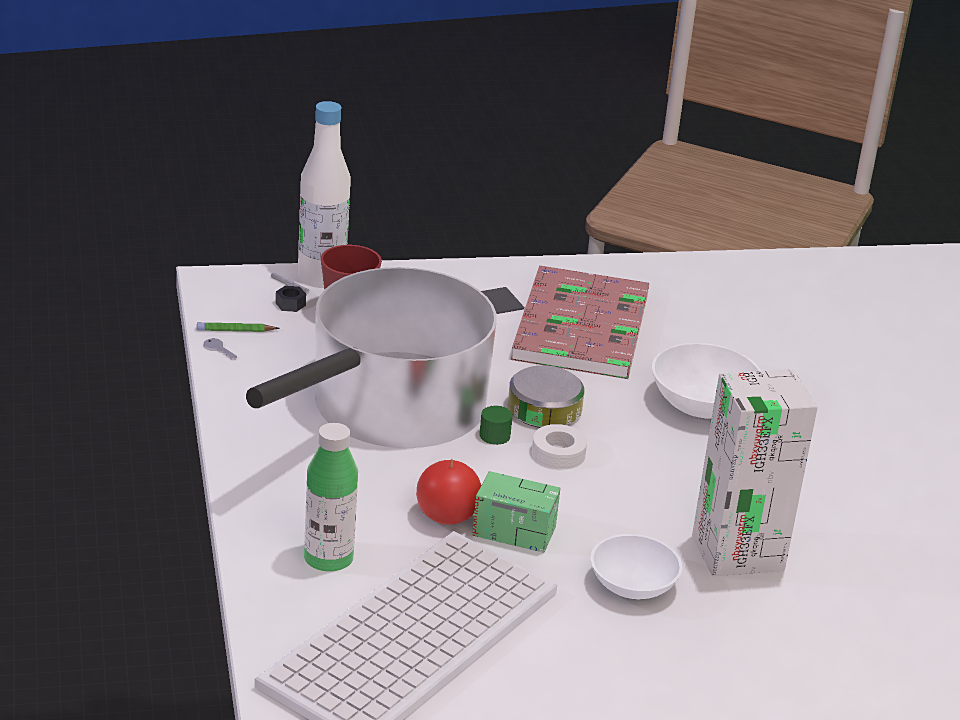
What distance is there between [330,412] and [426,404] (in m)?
0.117

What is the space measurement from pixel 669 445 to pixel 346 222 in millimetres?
502

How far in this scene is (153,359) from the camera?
3876mm

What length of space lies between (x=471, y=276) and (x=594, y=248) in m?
1.061

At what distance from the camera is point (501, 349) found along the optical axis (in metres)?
2.357

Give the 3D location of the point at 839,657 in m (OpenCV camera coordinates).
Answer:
(0.349, 0.289, 1.925)

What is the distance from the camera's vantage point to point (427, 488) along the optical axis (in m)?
2.027

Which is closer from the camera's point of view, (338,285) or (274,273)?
(338,285)

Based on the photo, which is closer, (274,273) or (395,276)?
(395,276)

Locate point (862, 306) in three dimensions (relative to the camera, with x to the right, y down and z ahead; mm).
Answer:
(484, -68, 2511)

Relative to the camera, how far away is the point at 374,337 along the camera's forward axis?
90.89 inches

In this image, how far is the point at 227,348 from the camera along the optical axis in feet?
7.586

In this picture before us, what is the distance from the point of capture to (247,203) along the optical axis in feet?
14.600

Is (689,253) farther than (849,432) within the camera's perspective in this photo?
Yes

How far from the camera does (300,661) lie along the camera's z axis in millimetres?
1834

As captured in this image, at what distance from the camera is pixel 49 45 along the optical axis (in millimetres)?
5061

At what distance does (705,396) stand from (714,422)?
1.025 ft
